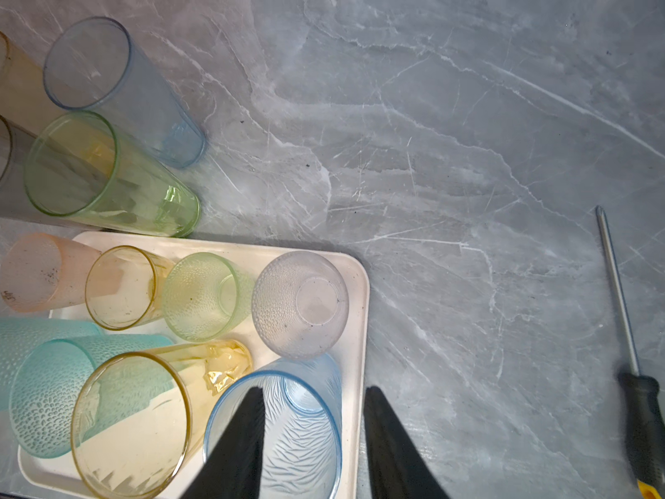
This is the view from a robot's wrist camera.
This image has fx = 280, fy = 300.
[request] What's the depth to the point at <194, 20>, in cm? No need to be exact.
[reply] 39 centimetres
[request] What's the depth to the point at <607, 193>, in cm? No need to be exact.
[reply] 30 centimetres
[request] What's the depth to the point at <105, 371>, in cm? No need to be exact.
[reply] 18 centimetres
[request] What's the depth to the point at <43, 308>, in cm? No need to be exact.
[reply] 26 centimetres
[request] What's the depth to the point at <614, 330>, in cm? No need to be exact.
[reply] 29 centimetres
